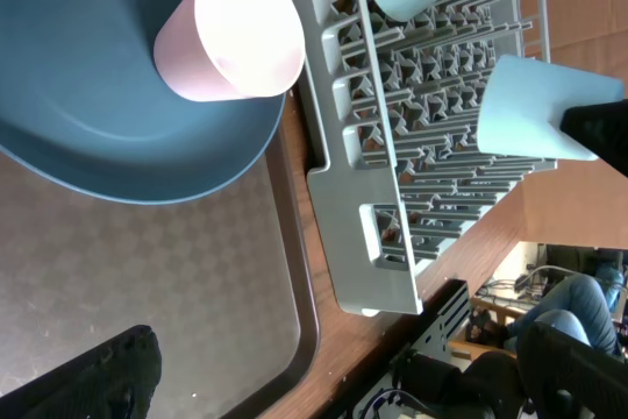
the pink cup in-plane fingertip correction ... left by 5.9 centimetres and up by 6.4 centimetres
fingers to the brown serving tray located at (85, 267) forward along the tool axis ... 12.6 centimetres
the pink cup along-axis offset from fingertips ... 16.1 centimetres
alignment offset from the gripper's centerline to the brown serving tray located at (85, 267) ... left by 15.8 centimetres and down by 6.5 centimetres
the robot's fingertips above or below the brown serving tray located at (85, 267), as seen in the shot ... below
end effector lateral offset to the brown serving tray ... left by 15.8 centimetres
